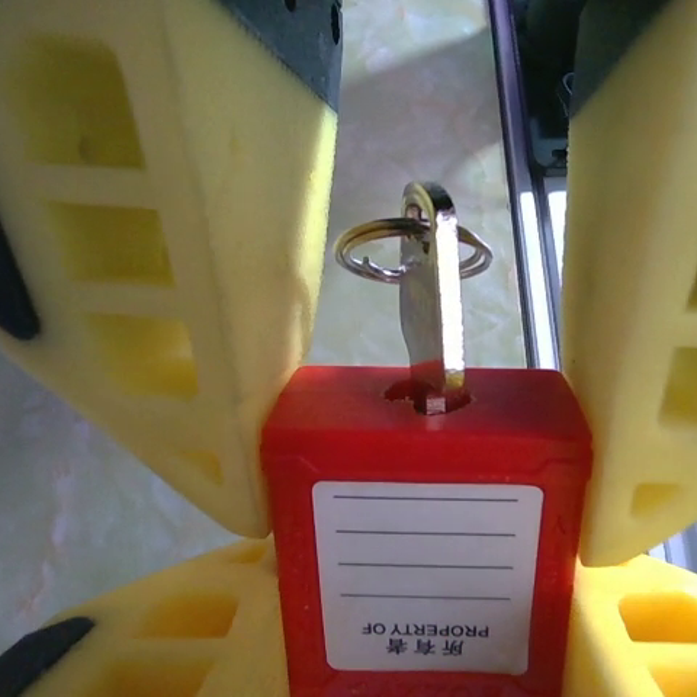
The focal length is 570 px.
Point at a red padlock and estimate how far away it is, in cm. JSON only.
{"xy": [426, 450], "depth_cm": 6.3}
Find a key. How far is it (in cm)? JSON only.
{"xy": [433, 305], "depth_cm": 6.9}
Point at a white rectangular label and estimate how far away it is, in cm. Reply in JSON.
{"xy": [426, 574], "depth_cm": 6.8}
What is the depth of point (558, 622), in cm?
7.0
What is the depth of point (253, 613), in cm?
6.6
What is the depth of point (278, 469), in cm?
6.4
